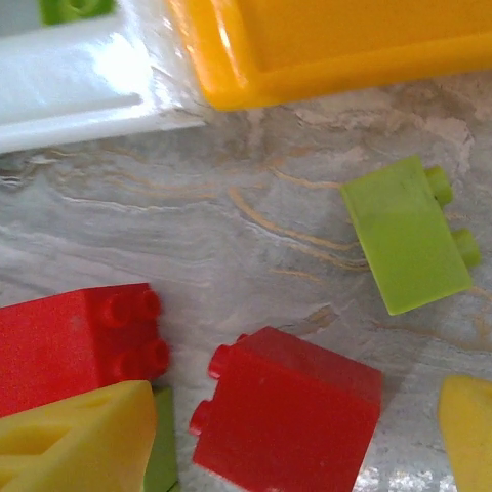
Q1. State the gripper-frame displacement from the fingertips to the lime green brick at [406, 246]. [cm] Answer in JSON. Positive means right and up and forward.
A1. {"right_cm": 2.4, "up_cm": 3.4, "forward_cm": 1.1}

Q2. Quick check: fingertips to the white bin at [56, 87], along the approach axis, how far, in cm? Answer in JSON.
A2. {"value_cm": 4.1}

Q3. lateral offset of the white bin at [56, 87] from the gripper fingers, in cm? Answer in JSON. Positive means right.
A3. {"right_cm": -6.2}

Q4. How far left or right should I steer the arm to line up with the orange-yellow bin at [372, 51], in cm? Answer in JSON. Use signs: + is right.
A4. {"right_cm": 1.7}

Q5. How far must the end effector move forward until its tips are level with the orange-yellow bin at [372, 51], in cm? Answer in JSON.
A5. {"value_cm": 2.7}

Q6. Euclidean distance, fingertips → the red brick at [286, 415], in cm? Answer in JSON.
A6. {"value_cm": 0.5}

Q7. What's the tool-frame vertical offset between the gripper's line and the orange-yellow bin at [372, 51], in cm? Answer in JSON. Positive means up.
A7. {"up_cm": 7.3}

